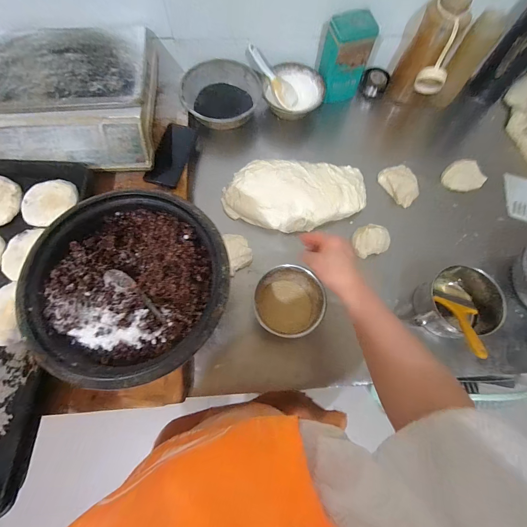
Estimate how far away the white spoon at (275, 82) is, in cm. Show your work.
Opposite edges: (251, 43), (290, 110)
Real size across the view ~ 19.5 cm
Apparent size = sqrt((290 - 251)**2 + (110 - 43)**2) = 78 px
Focal length ~ 290 px
Distance from the camera = focal length * real size / apparent size = 290 * 19.5 / 78 = 72.5 cm
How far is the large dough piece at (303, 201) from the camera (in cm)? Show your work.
Opposite edges: (221, 196), (366, 196)
Real size across the view ~ 33.0 cm
Apparent size = 366 - 221 = 145 px
Distance from the camera = focal length * real size / apparent size = 290 * 33.0 / 145 = 66.0 cm
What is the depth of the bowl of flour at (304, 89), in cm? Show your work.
Opposite edges: (263, 90), (325, 90)
Real size across the view ~ 15.5 cm
Apparent size = 325 - 263 = 62 px
Distance from the camera = focal length * real size / apparent size = 290 * 15.5 / 62 = 72.5 cm
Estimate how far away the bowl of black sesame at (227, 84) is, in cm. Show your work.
Opposite edges: (180, 94), (262, 94)
Real size across the view ~ 20.1 cm
Apparent size = 262 - 180 = 82 px
Distance from the camera = focal length * real size / apparent size = 290 * 20.1 / 82 = 71.1 cm
